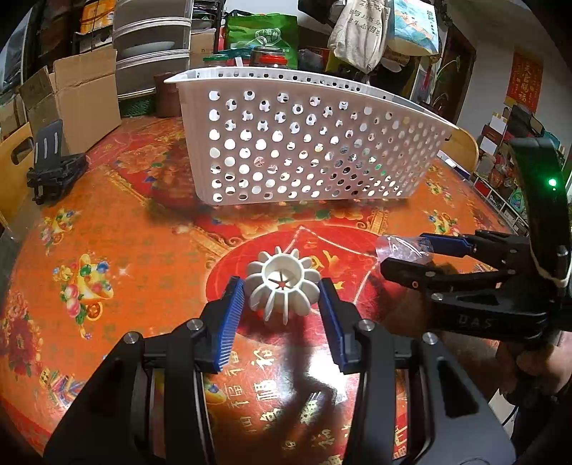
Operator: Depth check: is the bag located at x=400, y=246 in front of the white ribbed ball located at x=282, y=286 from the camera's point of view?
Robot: Nope
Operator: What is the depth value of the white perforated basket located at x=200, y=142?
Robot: 147 mm
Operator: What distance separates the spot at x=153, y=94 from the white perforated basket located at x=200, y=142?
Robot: 480 mm
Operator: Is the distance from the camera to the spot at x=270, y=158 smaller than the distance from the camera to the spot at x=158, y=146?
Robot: Yep
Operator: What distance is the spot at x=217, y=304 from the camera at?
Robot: 90 mm
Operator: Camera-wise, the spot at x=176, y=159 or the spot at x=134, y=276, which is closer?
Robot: The spot at x=134, y=276
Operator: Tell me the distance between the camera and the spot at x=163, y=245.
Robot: 170 mm
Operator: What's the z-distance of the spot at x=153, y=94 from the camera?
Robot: 428 mm
